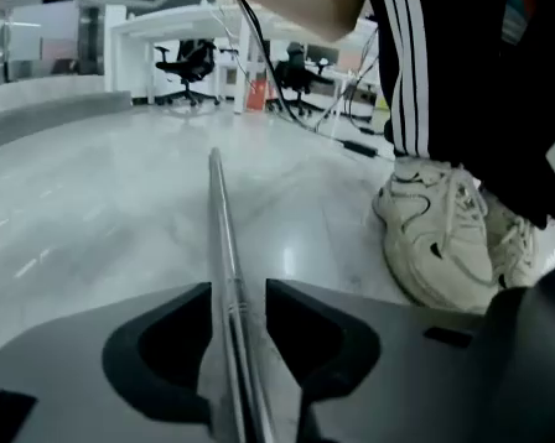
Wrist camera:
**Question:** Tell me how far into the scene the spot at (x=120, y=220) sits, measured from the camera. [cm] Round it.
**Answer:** 18 cm

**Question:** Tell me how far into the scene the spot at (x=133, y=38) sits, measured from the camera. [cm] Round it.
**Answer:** 99 cm

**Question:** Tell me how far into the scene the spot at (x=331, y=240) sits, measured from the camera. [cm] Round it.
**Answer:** 23 cm

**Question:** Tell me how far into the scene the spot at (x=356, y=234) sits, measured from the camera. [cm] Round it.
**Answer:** 25 cm

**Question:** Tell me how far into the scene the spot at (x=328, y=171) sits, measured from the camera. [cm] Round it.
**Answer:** 41 cm

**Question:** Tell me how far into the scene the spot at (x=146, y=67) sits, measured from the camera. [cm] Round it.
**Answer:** 130 cm

